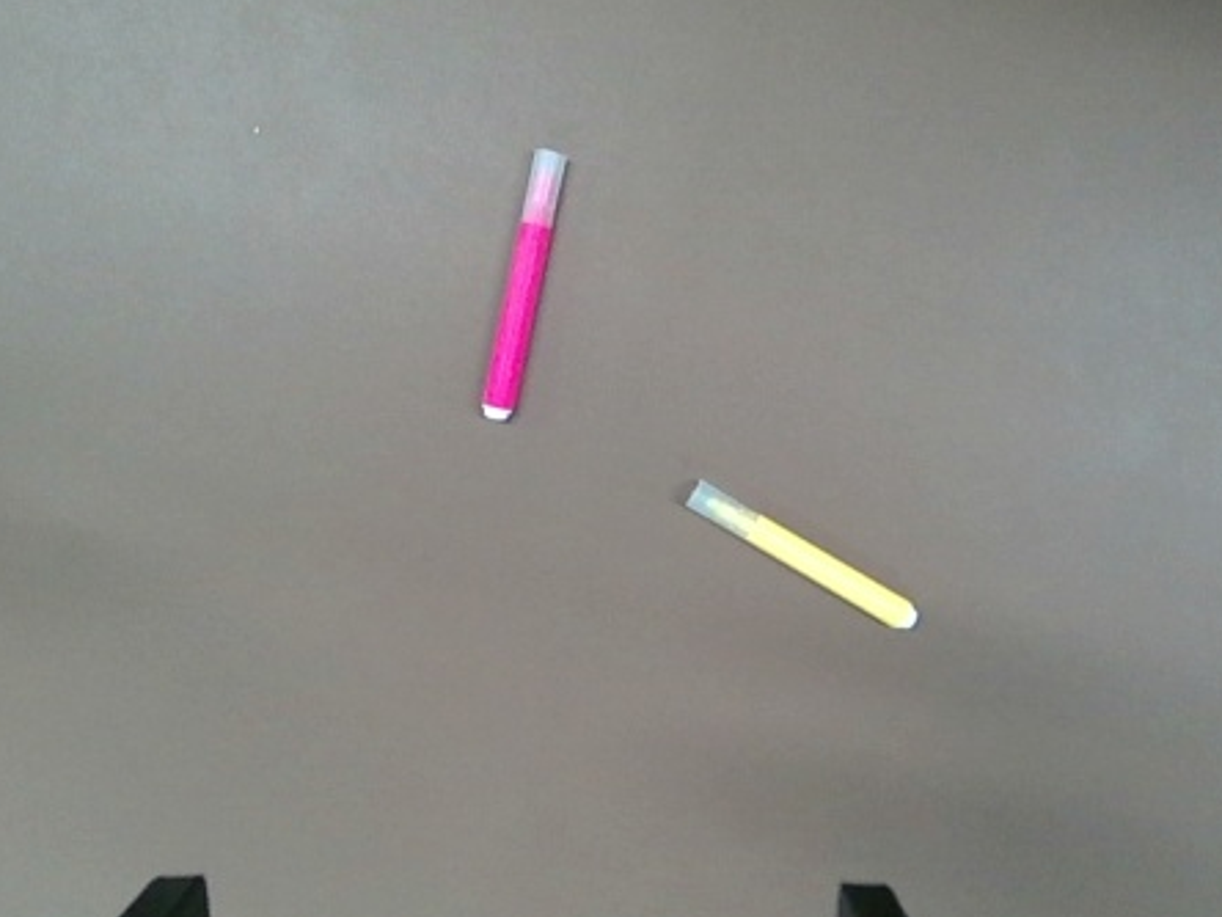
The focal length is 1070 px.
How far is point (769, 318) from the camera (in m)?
0.534
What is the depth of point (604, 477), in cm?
55.1
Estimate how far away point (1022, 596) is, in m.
0.553
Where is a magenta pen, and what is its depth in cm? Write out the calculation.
Location: (505, 378)
Opposite edges: (495, 420), (552, 151)
Apparent size = sqrt((552 - 495)^2 + (420 - 151)^2) = 275 px
True size ≈ 13.5 cm
Depth = focal length * true size / apparent size = 1070 * 13.5 / 275 = 52.5 cm
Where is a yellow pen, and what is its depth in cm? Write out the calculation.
Location: (705, 502)
Opposite edges: (691, 491), (914, 622)
Apparent size = sqrt((914 - 691)^2 + (622 - 491)^2) = 259 px
True size ≈ 13.5 cm
Depth = focal length * true size / apparent size = 1070 * 13.5 / 259 = 55.8 cm
